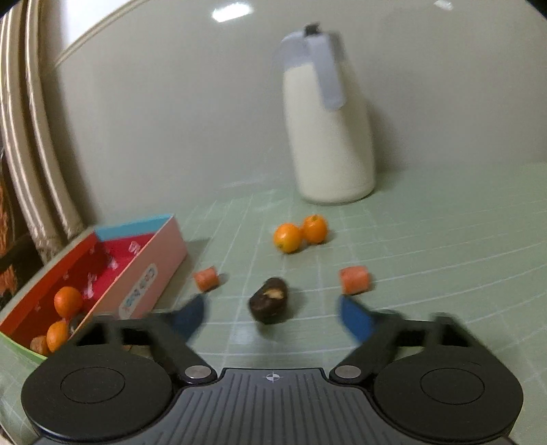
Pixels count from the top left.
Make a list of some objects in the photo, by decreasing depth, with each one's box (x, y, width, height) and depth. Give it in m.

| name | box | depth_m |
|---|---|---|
| white thermos jug | [281, 24, 94, 180] | 0.311 |
| small orange fruit | [301, 214, 27, 30] | 0.275 |
| small orange fruit | [273, 223, 29, 30] | 0.270 |
| orange carrot piece | [193, 266, 27, 26] | 0.247 |
| pink cardboard box | [0, 215, 187, 145] | 0.241 |
| small orange fruit | [54, 287, 29, 33] | 0.224 |
| orange carrot piece | [339, 266, 31, 29] | 0.196 |
| dark brown mushroom | [249, 277, 39, 47] | 0.189 |

